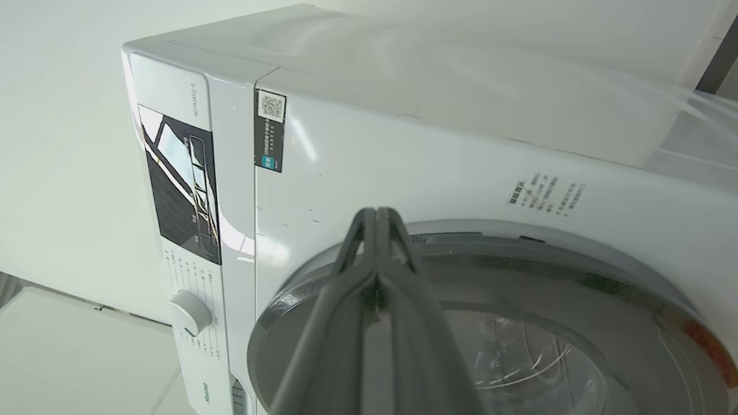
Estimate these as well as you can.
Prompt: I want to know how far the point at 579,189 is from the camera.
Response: Close to 26.2 centimeters.

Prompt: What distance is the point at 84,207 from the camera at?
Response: Close to 142.2 centimeters.

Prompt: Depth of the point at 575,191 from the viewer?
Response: 26.3 centimeters, roughly.

